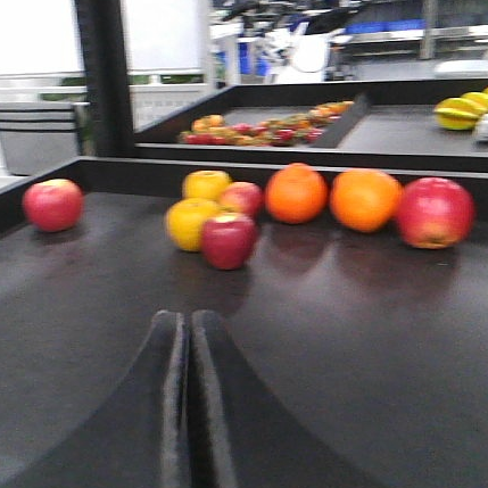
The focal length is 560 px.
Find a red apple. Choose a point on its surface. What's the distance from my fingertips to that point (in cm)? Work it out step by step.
Where the fingertips would meet: pixel (186, 354), depth ≈ 12.0 cm
Red apple: pixel (435, 213), depth ≈ 74.4 cm
Forward = object depth - fingertip depth = 74.4 - 12.0 = 62.4 cm
Right of the fingertips ≈ 32.8 cm
Down from the fingertips ≈ -3.2 cm
Distance = √(forward² + right² + down²) = √(62.4² + 32.8² + (-3.2)²) = 70.6 cm
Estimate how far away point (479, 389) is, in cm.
51.5
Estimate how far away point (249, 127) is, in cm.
147.0
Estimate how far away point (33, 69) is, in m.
2.143
